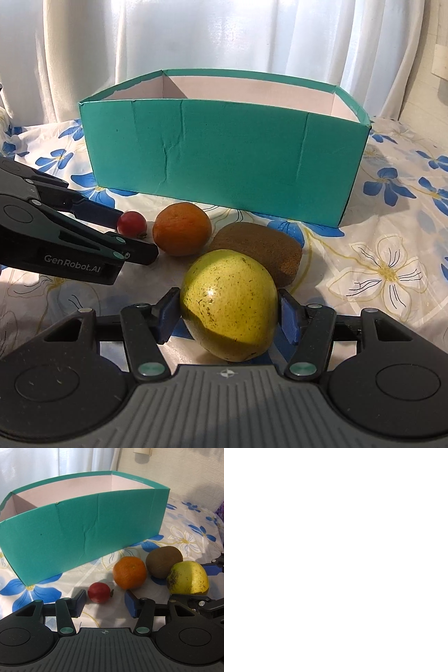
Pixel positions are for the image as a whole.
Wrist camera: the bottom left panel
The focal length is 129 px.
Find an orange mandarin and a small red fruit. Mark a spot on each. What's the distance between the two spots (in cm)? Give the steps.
Orange mandarin: at (129, 572), depth ≈ 15.3 cm
Small red fruit: at (99, 592), depth ≈ 14.8 cm
Difference in the image plane ≈ 4.3 cm
Depth difference = 15.3 - 14.8 = 0.5 cm
Straight-line distance = √(difference in the image plane² + depth difference²) = √(4.3² + 0.5²) = 4.3 cm
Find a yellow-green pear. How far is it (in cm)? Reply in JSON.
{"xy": [188, 577], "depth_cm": 12.5}
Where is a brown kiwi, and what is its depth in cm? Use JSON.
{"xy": [163, 561], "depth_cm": 16.4}
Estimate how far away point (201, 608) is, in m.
0.094
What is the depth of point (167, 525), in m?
0.301
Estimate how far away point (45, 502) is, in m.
0.279
